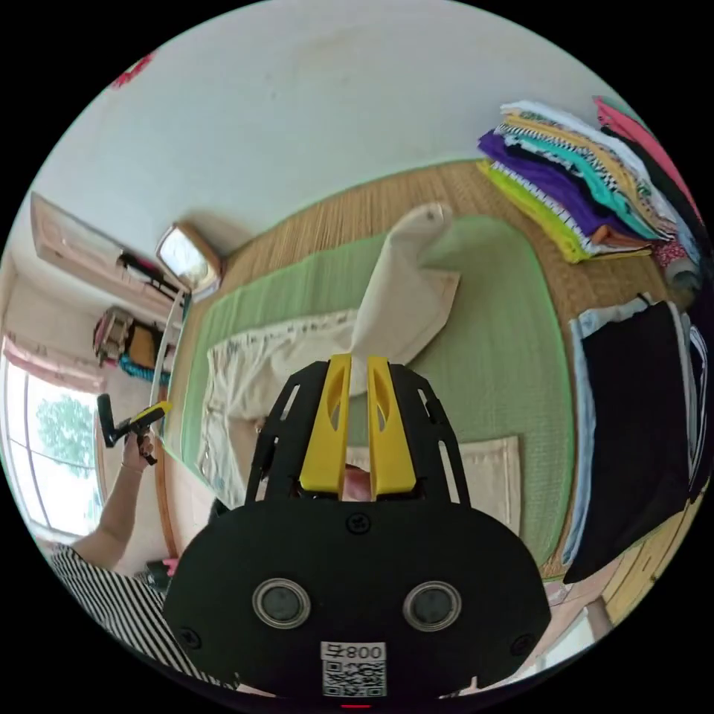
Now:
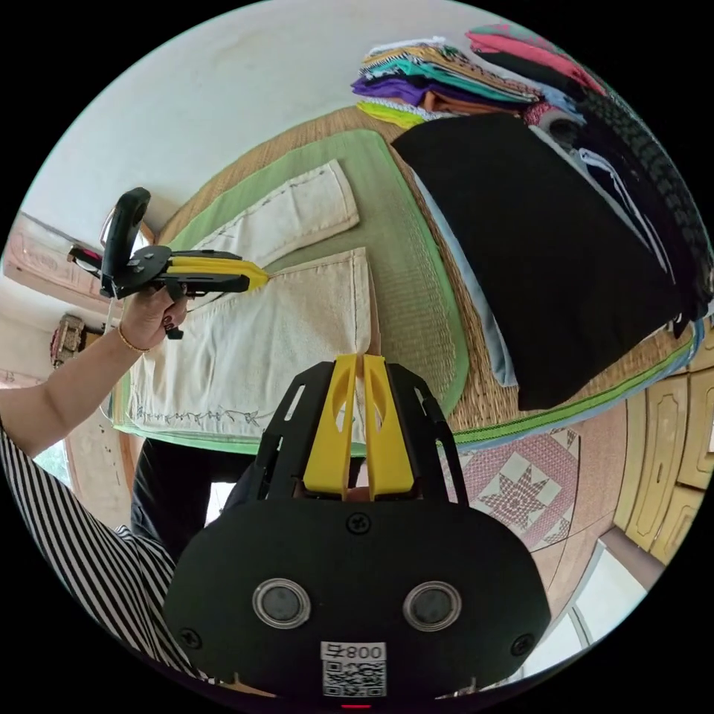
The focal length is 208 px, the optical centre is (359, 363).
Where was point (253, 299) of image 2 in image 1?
hidden
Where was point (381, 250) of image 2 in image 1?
[533, 456]
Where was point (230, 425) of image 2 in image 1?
hidden
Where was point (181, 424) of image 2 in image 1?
hidden
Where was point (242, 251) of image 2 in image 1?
hidden
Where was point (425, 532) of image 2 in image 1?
on the gripper
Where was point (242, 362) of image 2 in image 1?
hidden
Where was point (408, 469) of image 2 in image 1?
on the gripper
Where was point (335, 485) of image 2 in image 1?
on the gripper
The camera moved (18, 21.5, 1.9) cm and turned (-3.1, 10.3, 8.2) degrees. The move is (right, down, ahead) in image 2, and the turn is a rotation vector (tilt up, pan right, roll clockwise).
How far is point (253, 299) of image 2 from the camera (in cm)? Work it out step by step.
Match in image 1: hidden, so can't triangulate
Depth ≈ 25.9 cm
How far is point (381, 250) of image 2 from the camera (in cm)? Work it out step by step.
Match in image 1: (533, 456)
Lens distortion: too large to triangulate
Depth ≈ 22.9 cm
